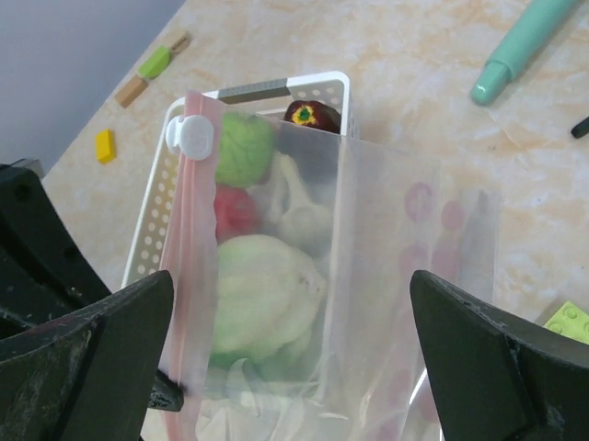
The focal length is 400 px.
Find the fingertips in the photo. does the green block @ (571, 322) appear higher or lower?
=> In the photo, the green block @ (571, 322) appears lower than the fingertips.
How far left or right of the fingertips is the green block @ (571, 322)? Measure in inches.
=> Something like 8.0 inches right.
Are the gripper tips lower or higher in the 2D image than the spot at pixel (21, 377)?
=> The gripper tips are higher in the 2D image.
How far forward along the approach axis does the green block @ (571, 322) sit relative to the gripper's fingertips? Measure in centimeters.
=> Still 5.1 centimeters.
